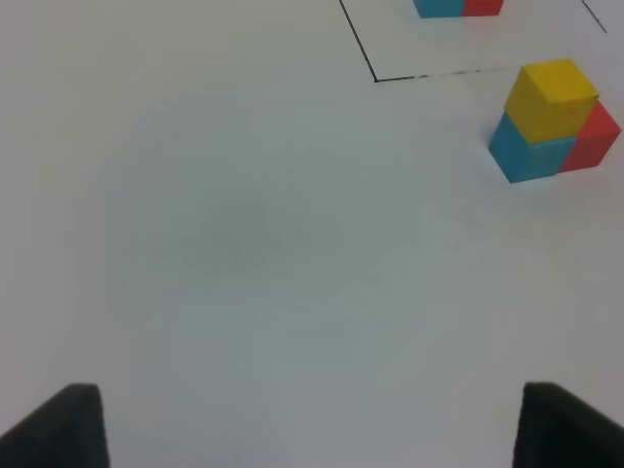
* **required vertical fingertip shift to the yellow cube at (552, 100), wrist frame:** up 0.6 centimeters
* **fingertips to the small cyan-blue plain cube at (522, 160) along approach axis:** 33.9 centimeters
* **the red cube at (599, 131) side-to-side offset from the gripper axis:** right 21.3 centimeters
